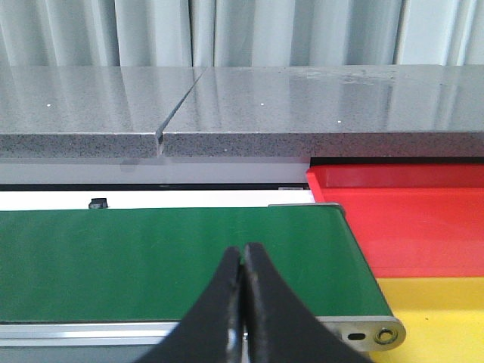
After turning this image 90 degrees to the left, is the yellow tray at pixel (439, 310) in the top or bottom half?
Top.
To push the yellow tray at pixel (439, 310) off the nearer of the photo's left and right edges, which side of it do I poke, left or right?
Left.
